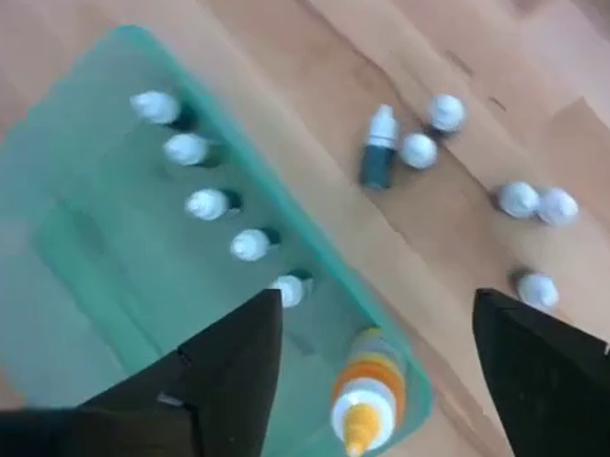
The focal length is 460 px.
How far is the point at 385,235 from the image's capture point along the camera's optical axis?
0.931 feet

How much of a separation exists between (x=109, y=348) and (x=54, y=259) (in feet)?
0.239

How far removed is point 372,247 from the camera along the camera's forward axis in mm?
286

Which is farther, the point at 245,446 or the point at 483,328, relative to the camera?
the point at 483,328

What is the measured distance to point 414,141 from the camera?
0.793 feet

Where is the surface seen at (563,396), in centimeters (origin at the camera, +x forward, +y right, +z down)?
(6.9, 4.1, 2.7)

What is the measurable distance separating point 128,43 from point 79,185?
102 millimetres

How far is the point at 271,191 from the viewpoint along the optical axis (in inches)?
11.79

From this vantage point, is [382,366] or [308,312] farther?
[308,312]

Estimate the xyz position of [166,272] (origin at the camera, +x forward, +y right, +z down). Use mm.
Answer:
(319, -92, 30)

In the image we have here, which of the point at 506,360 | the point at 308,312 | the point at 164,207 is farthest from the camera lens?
the point at 164,207

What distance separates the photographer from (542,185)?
26.1 centimetres

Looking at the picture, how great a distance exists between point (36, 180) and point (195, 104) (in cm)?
13.0

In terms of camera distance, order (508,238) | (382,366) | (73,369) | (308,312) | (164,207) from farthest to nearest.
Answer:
(73,369) → (164,207) → (308,312) → (508,238) → (382,366)

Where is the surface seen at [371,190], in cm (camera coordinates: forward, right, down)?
(28.5, 4.2, -2.4)

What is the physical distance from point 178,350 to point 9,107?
13.46 inches

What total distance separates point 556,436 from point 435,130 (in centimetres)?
22.6

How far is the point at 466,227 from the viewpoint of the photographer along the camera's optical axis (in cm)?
27.2

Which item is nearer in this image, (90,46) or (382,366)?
(382,366)

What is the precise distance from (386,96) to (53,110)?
229mm

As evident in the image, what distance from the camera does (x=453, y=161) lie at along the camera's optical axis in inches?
10.72

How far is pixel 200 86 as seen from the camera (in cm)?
30.8

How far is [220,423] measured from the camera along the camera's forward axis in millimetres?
65
